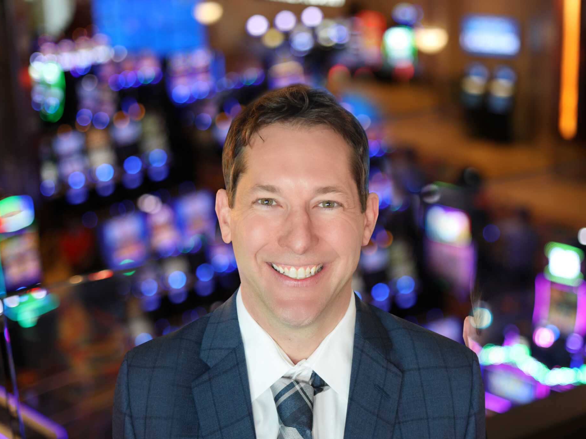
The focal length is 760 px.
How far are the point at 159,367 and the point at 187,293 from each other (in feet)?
20.2

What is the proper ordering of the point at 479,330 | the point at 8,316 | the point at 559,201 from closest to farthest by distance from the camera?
the point at 8,316, the point at 479,330, the point at 559,201

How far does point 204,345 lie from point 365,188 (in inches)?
17.0

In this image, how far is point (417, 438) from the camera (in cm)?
143

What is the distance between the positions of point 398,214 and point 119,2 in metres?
3.95

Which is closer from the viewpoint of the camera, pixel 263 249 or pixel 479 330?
pixel 263 249

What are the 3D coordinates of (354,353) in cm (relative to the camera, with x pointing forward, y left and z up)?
(145, -12, -26)

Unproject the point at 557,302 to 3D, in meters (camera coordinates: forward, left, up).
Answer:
(6.12, -2.15, -0.68)

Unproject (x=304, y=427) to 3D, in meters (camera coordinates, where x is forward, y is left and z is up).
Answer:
(1.37, -0.02, -0.38)

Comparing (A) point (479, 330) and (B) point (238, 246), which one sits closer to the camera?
(B) point (238, 246)

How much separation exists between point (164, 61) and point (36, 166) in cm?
214

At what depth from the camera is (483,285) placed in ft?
14.4

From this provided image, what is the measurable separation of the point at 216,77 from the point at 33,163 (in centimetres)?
275

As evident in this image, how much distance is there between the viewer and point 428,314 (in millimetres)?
7789

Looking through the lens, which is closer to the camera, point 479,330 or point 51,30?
point 479,330

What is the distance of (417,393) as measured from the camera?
1451mm

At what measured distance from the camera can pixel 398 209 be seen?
841 cm

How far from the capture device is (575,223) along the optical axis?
8.61 m

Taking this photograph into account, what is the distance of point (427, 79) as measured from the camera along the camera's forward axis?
38.6ft

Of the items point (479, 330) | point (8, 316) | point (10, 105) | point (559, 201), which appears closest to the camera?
point (8, 316)

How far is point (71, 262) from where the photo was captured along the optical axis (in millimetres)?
7539

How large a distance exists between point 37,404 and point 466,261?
608cm

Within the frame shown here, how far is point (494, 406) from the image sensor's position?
423cm
